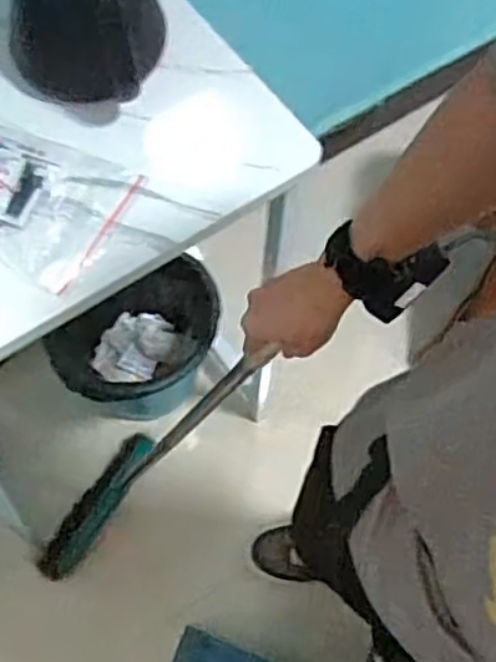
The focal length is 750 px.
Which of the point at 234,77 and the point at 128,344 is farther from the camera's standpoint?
the point at 128,344

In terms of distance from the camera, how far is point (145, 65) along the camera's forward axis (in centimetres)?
72.1

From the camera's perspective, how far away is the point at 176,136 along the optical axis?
0.704 m

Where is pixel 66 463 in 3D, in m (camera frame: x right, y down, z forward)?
(-0.317, 0.231, 1.285)

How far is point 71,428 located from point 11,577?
270mm

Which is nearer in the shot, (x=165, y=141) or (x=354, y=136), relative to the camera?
(x=165, y=141)

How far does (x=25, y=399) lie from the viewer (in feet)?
4.184

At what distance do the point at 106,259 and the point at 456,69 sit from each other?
3.858 ft

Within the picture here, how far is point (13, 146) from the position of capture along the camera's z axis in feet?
2.241

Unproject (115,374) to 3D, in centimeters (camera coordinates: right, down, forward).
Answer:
(-22.9, 7.5, 128.0)

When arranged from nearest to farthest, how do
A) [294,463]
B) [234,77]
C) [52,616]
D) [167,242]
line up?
[167,242]
[234,77]
[52,616]
[294,463]

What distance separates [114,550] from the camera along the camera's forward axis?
1260 mm

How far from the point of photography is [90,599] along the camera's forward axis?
124.1 centimetres

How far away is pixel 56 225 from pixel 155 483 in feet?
2.417

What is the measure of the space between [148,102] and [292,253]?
1049 millimetres

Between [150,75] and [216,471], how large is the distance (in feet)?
2.590

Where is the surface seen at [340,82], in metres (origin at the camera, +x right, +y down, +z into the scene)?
(0.179, -0.486, 1.527)

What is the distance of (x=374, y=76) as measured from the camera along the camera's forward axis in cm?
151.7

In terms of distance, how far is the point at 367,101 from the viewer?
60.91 inches

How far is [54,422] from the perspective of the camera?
1292 mm

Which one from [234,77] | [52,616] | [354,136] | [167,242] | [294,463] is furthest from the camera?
[354,136]

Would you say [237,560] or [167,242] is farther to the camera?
[237,560]

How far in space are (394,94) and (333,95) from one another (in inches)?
4.72
